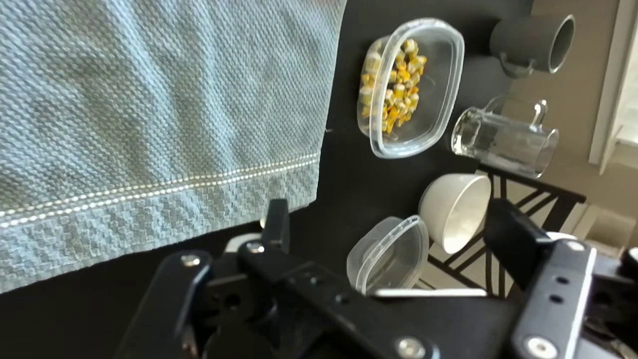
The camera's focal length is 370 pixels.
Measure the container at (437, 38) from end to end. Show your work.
Actual size ≈ 16.3 cm
Edges: (394, 158), (422, 18)
Apparent size = sqrt((422 - 394)^2 + (158 - 18)^2) = 143 px
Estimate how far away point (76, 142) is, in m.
0.271
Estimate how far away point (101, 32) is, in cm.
25.7
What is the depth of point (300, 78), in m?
0.386
